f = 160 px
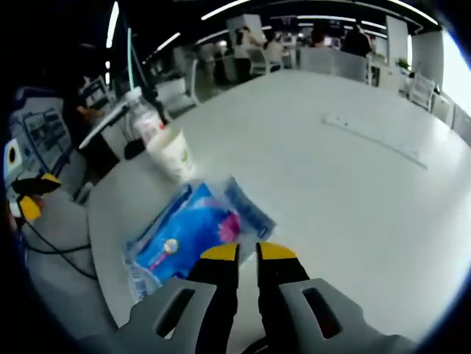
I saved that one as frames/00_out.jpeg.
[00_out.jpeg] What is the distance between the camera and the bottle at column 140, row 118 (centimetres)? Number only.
22.6

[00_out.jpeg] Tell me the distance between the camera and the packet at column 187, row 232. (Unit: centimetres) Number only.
16.6

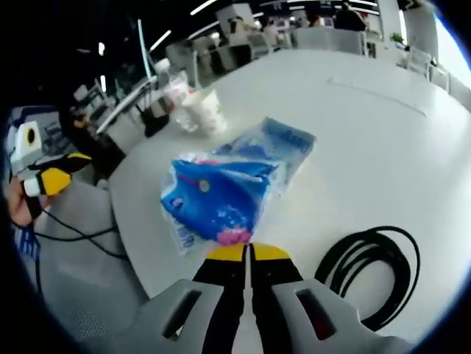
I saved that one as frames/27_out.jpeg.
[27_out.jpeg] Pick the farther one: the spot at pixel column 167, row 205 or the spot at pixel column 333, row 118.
spot at pixel column 333, row 118

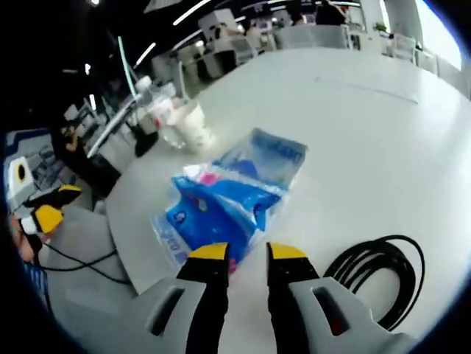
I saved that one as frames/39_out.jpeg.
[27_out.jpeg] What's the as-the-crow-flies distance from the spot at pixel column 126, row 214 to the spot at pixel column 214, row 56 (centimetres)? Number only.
449.6

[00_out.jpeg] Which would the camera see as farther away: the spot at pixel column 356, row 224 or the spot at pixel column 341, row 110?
spot at pixel column 341, row 110

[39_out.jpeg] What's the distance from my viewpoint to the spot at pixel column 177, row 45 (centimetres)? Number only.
303.5

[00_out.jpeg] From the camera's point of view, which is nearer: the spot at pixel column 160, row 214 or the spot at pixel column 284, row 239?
spot at pixel column 284, row 239

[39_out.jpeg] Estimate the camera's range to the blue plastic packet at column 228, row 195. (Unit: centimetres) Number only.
14.8

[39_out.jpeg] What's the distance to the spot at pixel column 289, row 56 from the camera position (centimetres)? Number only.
57.7

